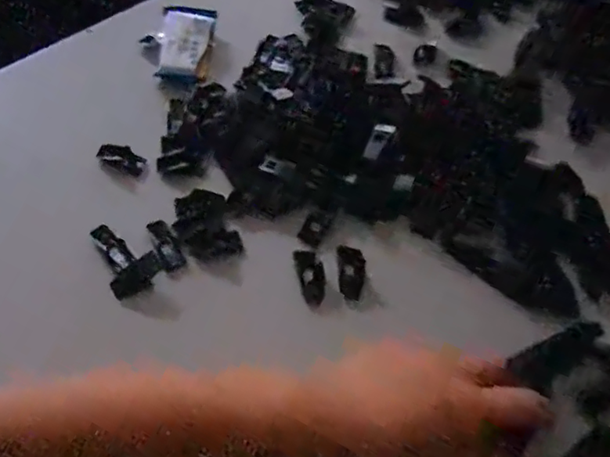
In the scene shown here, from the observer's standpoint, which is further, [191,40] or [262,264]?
[191,40]

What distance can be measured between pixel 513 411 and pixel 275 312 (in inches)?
5.92

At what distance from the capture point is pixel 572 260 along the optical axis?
1.566ft

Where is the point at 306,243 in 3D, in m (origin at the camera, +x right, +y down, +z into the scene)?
(-0.001, 0.011, 0.449)

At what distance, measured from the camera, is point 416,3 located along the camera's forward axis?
0.598 metres

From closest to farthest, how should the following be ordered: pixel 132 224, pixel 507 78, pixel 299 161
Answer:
pixel 132 224
pixel 299 161
pixel 507 78

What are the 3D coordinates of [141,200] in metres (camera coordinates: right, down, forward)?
(-0.127, -0.020, 0.437)

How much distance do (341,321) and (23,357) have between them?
0.244m

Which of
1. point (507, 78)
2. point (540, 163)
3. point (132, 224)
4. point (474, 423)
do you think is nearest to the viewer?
point (474, 423)

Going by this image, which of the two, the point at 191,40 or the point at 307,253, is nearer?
the point at 307,253

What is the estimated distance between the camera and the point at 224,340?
419 mm

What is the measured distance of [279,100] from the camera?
0.494 m

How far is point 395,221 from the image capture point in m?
0.462

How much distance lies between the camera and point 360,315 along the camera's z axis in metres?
0.435

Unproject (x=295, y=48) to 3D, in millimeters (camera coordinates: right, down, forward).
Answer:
(-9, -168, 540)

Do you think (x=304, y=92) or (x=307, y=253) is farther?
(x=304, y=92)

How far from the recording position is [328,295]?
438 mm

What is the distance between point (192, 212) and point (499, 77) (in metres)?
0.319

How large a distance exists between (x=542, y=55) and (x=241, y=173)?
321 mm

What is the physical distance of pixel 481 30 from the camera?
59.9 centimetres

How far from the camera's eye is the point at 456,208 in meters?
0.476

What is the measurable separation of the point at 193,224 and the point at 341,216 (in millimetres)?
113

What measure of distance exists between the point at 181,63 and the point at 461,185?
0.252 m
